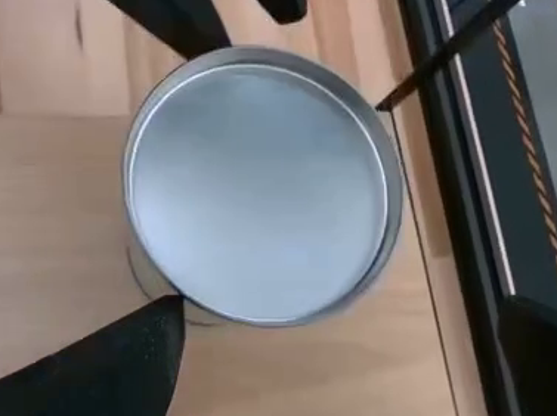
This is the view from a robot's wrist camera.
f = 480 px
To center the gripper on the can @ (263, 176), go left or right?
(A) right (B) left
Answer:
(B) left
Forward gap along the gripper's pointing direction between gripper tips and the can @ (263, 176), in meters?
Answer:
0.018 m
